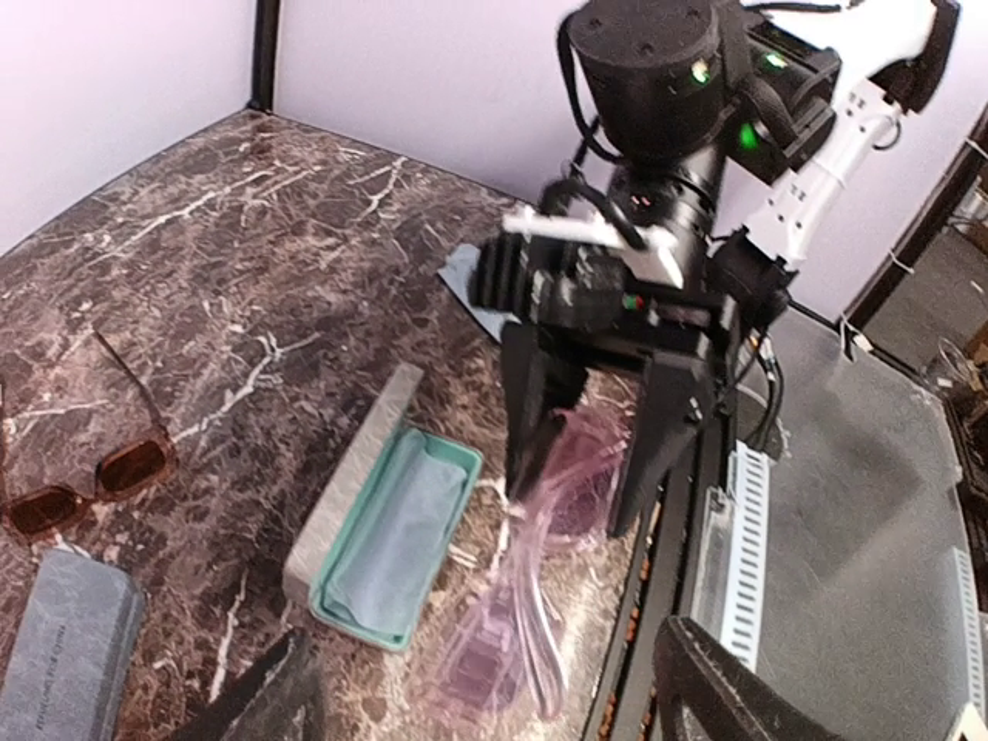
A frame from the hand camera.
Aligning the TCP with the light-blue cloth seen at (378, 579) requires a shift to the left.
The forward distance from the fingertips along the gripper's axis to the light-blue cloth seen at (378, 579) is 0.17 meters.
